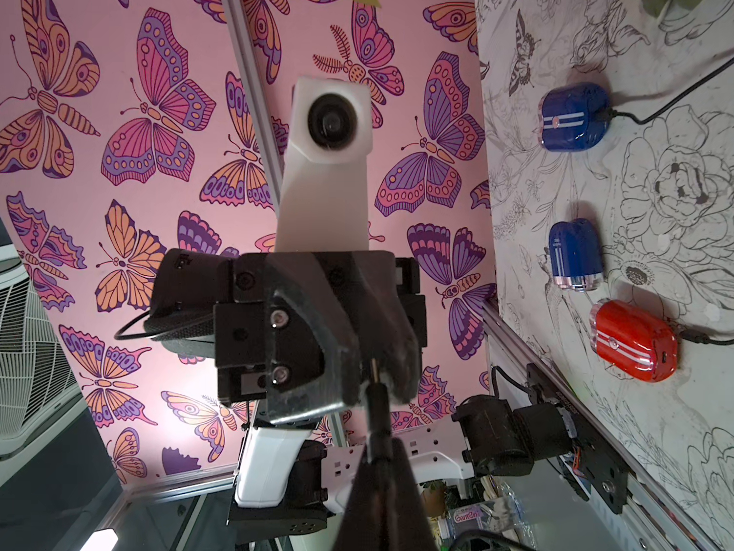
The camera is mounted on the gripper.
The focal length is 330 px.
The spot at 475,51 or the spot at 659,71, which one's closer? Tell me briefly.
Closer: the spot at 659,71
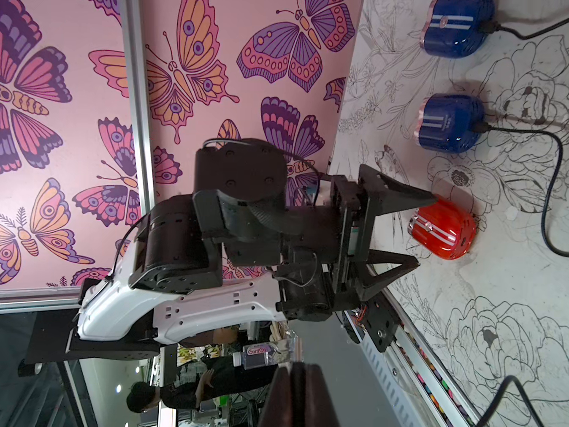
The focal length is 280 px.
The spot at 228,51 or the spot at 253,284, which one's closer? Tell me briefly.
Closer: the spot at 253,284
